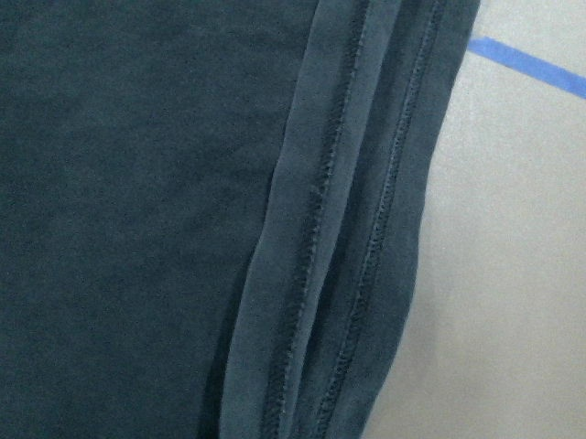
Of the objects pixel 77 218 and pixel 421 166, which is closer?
pixel 77 218

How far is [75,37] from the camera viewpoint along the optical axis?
0.168 metres

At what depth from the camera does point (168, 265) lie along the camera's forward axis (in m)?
0.160

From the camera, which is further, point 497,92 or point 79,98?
point 497,92

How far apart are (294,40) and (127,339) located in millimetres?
135

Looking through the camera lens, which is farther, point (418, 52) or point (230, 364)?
point (418, 52)

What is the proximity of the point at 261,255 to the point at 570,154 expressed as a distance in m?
0.148

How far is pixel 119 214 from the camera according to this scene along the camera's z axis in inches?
6.35

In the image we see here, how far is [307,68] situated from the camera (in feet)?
0.574

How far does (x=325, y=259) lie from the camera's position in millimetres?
163

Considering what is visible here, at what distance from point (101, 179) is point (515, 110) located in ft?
0.592

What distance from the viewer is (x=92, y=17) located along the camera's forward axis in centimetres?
17.0

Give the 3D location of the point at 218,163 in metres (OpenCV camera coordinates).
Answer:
(-0.030, -0.022, 0.167)

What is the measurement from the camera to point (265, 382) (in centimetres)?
15.4

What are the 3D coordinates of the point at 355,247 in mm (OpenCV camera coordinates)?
(24, 12, 167)

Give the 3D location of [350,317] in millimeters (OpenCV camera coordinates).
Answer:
(21, 38, 161)

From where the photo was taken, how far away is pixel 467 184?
0.607ft

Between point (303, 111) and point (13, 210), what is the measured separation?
0.380 ft

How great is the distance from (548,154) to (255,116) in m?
0.133

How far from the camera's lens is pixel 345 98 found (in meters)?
0.174
